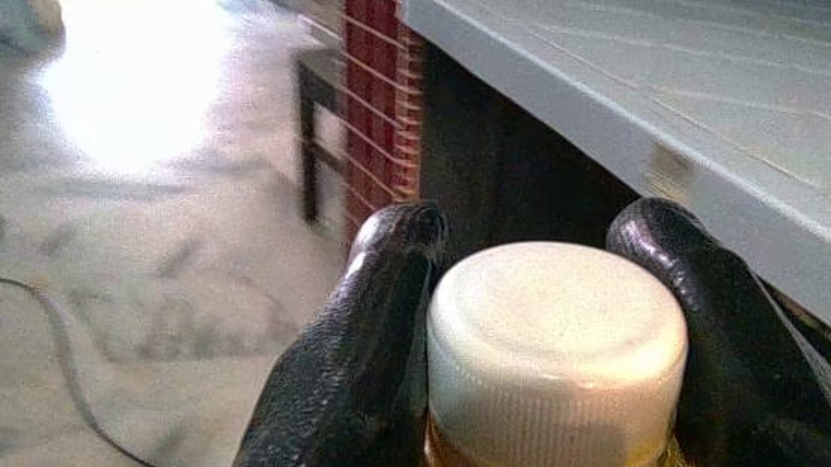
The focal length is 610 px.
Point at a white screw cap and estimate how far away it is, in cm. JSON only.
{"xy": [554, 366], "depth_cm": 6.0}
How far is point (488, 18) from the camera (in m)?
0.515
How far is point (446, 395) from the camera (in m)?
0.065
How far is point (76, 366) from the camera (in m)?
1.001
